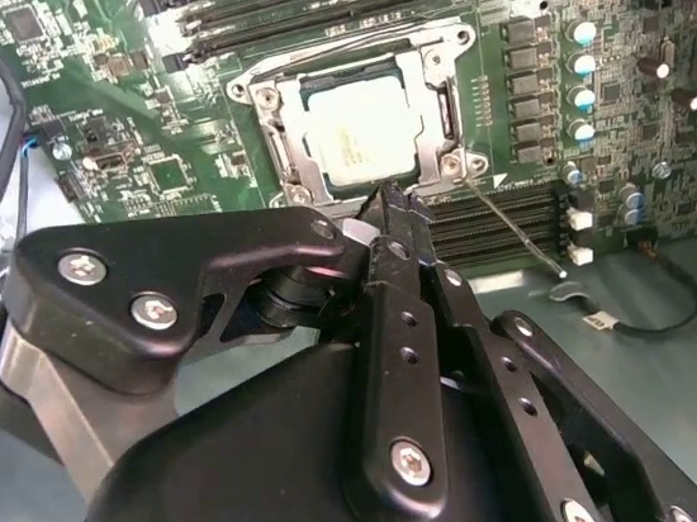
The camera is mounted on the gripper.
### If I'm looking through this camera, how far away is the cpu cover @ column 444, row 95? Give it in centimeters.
20.4 cm

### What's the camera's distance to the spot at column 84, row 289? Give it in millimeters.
68 mm

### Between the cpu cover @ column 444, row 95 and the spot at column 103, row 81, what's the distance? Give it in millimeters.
142 mm

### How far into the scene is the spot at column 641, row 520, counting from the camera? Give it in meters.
0.080 m

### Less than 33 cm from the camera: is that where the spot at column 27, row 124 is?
Yes

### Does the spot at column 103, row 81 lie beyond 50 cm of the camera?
No

